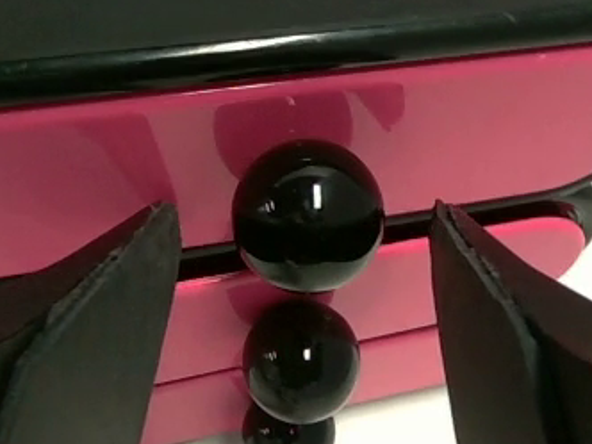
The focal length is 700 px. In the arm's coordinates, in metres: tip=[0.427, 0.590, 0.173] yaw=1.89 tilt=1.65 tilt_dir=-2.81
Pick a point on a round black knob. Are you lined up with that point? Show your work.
Round black knob: pixel (305, 202)
Where the gripper would land if it went straight down: (302, 220)
Gap right in the image ≈ -0.001 m
Gap up in the image ≈ -0.009 m, ignoring height (the point only appears above the landing spot because of the viewpoint)
Image right, in the arm's axes = (cos(yaw), sin(yaw)) = (cos(1.89), sin(1.89)) = (-0.314, 0.949)
Image up, in the arm's axes = (-sin(yaw), cos(yaw)) = (-0.949, -0.314)
Move = gap right * image right + gap up * image up = -0.001 * (-0.314, 0.949) + (-0.009) * (-0.949, -0.314) = (0.009, 0.002) m
New position = tip + move = (0.427, 0.590) + (0.009, 0.002) = (0.436, 0.592) m
Distance to move = sqrt(0.009^2 + 0.002^2) = 0.009 m
Lined up (within 0.02 m)? 0.009 < 0.02, so yes
